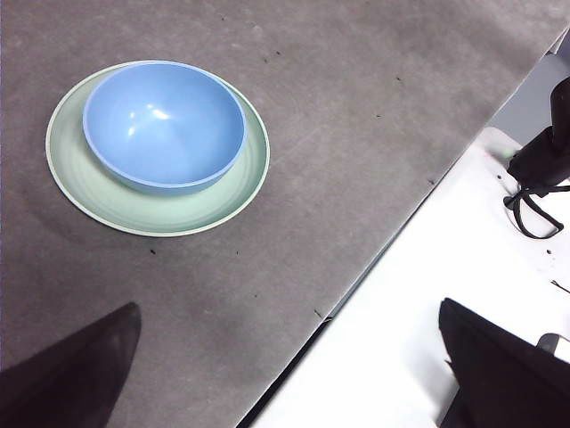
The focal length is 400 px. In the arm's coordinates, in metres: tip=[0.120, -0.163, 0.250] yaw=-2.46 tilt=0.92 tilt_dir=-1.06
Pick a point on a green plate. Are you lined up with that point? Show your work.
Green plate: pixel (131, 211)
Where the gripper would land, going straight down: (231, 402)
Gap right in the image: about -0.100 m
Gap up in the image: about 0.152 m
Image right, in the arm's axes = (cos(yaw), sin(yaw)) = (cos(-2.46), sin(-2.46)) = (-0.777, -0.630)
Image up, in the arm's axes = (-sin(yaw), cos(yaw)) = (0.630, -0.777)
Move = gap right * image right + gap up * image up = -0.100 * (-0.777, -0.630) + 0.152 * (0.630, -0.777) = (0.173, -0.055) m
New position = tip + move = (0.120, -0.163) + (0.173, -0.055) = (0.293, -0.218) m
Length of the move = sqrt(0.173^2 + (-0.055)^2) = 0.182 m
Lined up (within 0.02 m)? 0.182 >= 0.02, so no
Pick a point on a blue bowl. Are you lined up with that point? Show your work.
Blue bowl: pixel (165, 124)
Where the gripper would land, going straight down: (231, 402)
Gap right in the image: about -0.086 m
Gap up in the image: about 0.255 m
Image right, in the arm's axes = (cos(yaw), sin(yaw)) = (cos(-2.46), sin(-2.46)) = (-0.777, -0.630)
Image up, in the arm's axes = (-sin(yaw), cos(yaw)) = (0.630, -0.777)
Move = gap right * image right + gap up * image up = -0.086 * (-0.777, -0.630) + 0.255 * (0.630, -0.777) = (0.227, -0.144) m
New position = tip + move = (0.120, -0.163) + (0.227, -0.144) = (0.347, -0.307) m
Length of the move = sqrt(0.227^2 + (-0.144)^2) = 0.269 m
Lined up (within 0.02 m)? 0.269 >= 0.02, so no
